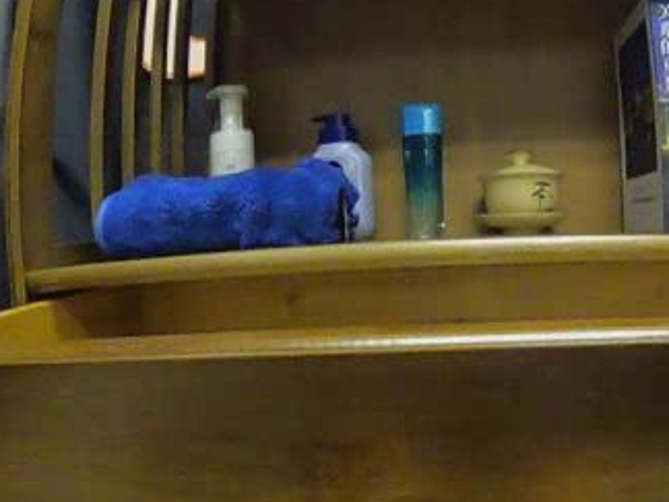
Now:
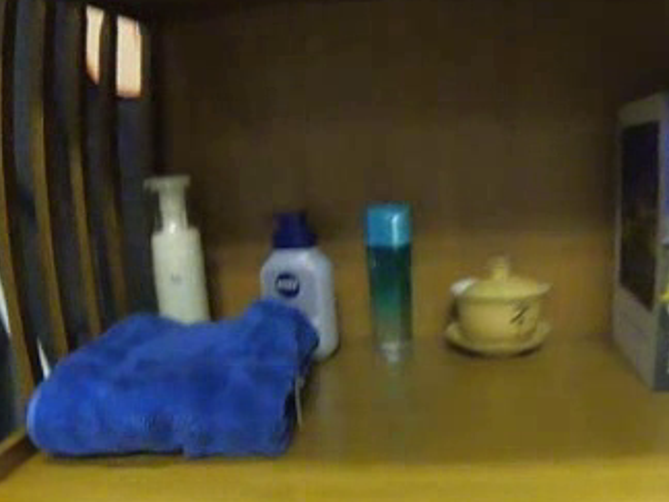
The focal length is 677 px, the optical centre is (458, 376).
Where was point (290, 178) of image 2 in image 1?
[333, 100]
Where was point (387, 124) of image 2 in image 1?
[419, 55]
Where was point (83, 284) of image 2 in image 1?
[152, 154]
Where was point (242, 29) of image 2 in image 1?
out of view
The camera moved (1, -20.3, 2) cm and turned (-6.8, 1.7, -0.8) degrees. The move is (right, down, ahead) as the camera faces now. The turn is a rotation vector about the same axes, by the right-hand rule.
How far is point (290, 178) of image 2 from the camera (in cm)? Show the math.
Match in image 1: (333, 100)
Lens distortion: too large to triangulate
Estimated depth ≈ 58.3 cm
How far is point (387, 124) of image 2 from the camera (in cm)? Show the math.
Match in image 1: (419, 55)
Lens distortion: too large to triangulate
Estimated depth ≈ 56.6 cm
